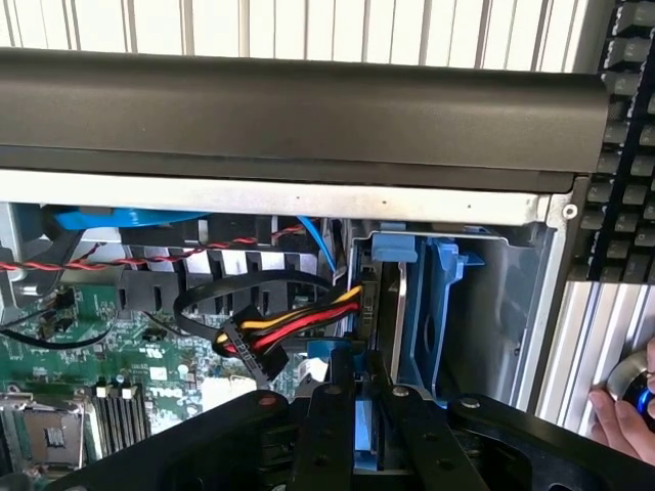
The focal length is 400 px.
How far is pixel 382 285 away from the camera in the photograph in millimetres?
162

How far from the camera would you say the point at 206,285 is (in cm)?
21.7

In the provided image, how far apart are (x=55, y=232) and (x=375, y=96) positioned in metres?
0.14

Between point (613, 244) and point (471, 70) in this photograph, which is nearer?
point (471, 70)

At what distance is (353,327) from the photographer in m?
0.17

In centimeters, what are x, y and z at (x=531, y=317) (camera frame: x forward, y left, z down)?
(15.2, -7.8, 2.6)

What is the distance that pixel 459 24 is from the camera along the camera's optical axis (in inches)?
10.84

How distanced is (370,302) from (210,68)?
0.336 feet

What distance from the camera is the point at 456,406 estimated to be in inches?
4.01

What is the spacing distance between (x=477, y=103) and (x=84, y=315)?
32.4cm

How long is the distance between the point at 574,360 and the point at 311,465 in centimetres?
35.4

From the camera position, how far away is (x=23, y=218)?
149 mm

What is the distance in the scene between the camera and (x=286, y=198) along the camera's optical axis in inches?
5.25

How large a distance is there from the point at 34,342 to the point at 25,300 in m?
0.18

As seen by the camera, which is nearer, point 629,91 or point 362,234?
point 362,234

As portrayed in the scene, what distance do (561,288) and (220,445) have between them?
4.89 inches

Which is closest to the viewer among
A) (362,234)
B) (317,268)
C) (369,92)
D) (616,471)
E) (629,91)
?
(616,471)

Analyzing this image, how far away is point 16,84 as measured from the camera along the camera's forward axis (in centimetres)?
12.5

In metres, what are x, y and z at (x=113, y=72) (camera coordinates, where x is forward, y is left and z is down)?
(0.125, 0.067, -0.056)

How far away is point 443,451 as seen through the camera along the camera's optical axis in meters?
0.08

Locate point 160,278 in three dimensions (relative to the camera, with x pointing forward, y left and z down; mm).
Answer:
(225, 93, 16)

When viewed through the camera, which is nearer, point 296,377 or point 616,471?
point 616,471

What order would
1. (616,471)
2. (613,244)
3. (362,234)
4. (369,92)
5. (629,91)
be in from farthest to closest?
(613,244)
(629,91)
(362,234)
(369,92)
(616,471)
